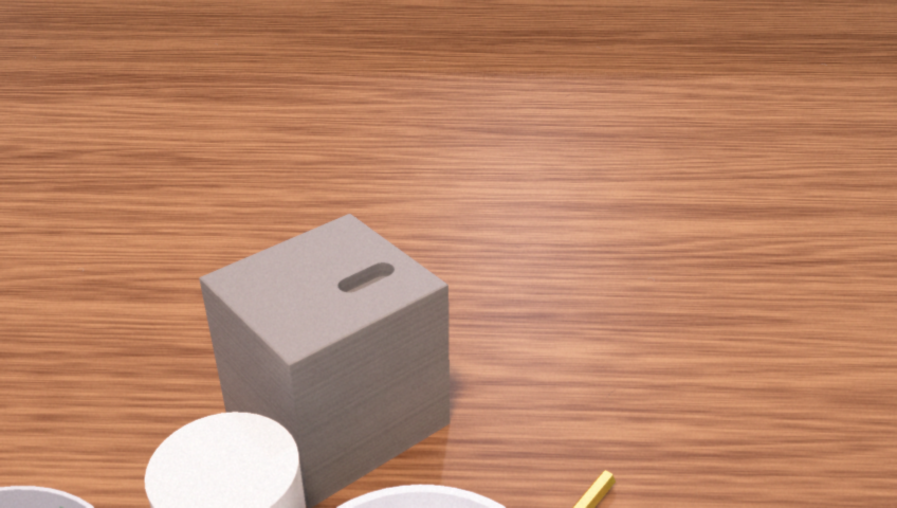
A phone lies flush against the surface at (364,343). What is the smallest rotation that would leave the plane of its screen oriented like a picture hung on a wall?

About 0 deg.

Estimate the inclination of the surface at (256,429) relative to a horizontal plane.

About 0 deg.

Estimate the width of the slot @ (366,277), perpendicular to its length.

About 0.9 cm.

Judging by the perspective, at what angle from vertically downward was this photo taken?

About 55 deg.

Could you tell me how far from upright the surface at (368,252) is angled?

About 90 deg.

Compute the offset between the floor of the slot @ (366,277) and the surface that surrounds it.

About 0.6 cm.

